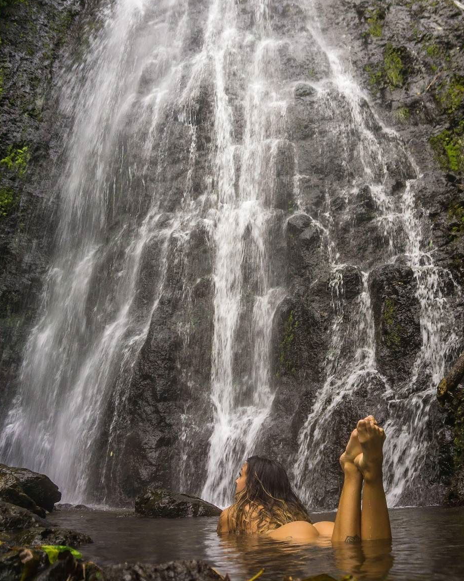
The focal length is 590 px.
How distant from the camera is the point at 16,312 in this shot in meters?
14.8

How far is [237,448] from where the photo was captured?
10338mm

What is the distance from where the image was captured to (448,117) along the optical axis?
547 inches

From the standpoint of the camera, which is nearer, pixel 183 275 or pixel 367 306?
pixel 367 306

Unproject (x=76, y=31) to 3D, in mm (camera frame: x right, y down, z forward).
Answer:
(-5062, -8434, 19058)

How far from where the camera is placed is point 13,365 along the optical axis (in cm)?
1399

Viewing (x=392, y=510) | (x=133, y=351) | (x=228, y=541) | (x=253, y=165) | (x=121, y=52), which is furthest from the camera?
(x=121, y=52)

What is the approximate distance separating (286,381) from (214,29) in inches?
490

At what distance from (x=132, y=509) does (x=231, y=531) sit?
17.6ft

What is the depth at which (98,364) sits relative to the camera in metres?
12.6

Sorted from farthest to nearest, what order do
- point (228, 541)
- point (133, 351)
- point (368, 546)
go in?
point (133, 351), point (228, 541), point (368, 546)

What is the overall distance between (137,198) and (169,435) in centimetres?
663

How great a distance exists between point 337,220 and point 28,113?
10.0m

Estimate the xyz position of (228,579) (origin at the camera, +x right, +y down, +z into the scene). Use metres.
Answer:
(-0.02, 1.34, 2.74)

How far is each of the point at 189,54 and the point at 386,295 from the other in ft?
36.3

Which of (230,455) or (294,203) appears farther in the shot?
(294,203)

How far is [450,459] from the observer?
871cm

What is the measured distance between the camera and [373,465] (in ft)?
11.2

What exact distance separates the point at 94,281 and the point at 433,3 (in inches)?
482

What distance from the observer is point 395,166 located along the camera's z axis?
43.7 ft

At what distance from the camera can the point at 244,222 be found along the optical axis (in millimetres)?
13637

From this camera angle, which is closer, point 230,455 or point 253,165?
point 230,455

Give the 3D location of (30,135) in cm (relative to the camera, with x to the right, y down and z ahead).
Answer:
(-578, -443, 1681)
